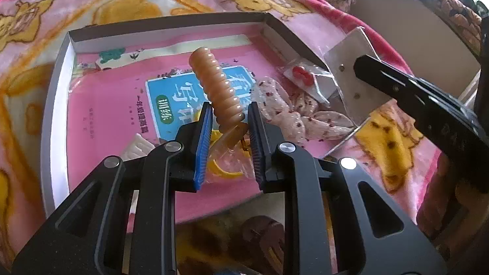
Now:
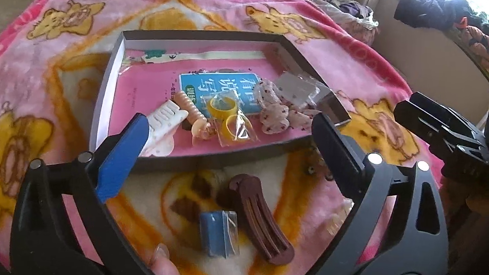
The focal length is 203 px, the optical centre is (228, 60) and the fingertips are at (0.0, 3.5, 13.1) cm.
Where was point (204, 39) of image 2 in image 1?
[172, 28]
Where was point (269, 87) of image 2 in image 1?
[272, 88]
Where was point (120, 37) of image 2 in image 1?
[65, 39]
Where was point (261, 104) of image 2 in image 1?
[264, 114]
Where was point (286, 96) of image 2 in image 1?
[290, 95]
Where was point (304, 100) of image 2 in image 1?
[313, 98]
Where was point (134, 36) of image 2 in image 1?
[84, 35]
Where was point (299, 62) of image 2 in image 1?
[294, 45]
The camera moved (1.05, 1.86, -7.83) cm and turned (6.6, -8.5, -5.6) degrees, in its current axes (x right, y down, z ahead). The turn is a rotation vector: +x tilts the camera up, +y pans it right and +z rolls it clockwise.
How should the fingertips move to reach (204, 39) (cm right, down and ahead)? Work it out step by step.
Same point in image 1: (172, 28)
Lens distortion: too large to triangulate
Depth ≈ 35.5 cm
Right of the camera = (x − centre x) × depth / focal length = (204 − 228) × 35.5 / 203 = -4.2 cm
Down from the camera = (y − centre y) × depth / focal length = (39 − 60) × 35.5 / 203 = -3.7 cm
Offset = (right, down, depth) − fingertips = (-4.2, -3.7, 35.5) − (0.0, 3.5, 13.1) = (-4.2, -7.2, 22.4) cm
Between the fingers? no
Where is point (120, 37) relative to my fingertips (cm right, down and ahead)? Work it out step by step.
Same point in image 1: (65, 39)
Lens distortion: too large to triangulate
Depth ≈ 29.2 cm
Right of the camera ≈ -17.6 cm
Down from the camera ≈ -3.7 cm
Offset = (right, down, depth) − fingertips = (-17.6, -3.7, 29.2) − (0.0, 3.5, 13.1) = (-17.6, -7.2, 16.1) cm
Between the fingers? no
